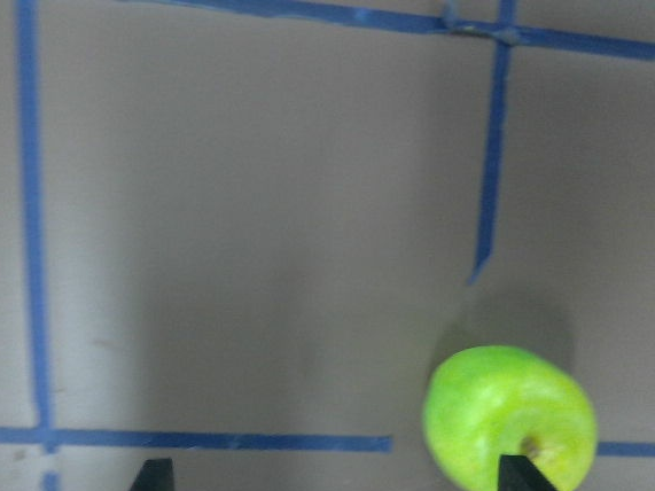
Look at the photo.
In the left-right direction, how far is the lime green apple from the fingers?
Best guess: 11.7 centimetres to the right.
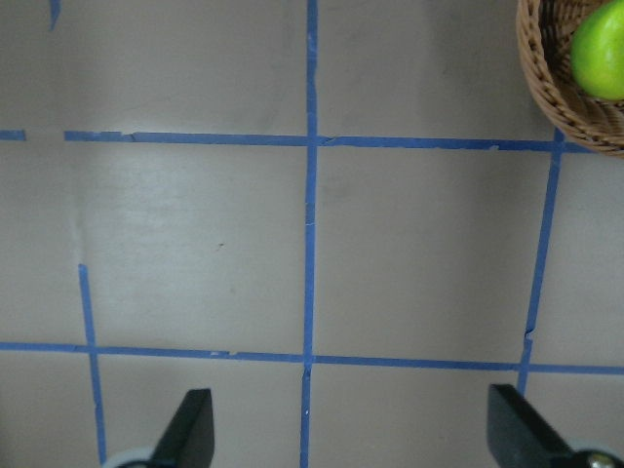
In the left-right direction, how far is the lime green apple from the fingers?
Best guess: 20.8 centimetres to the right.
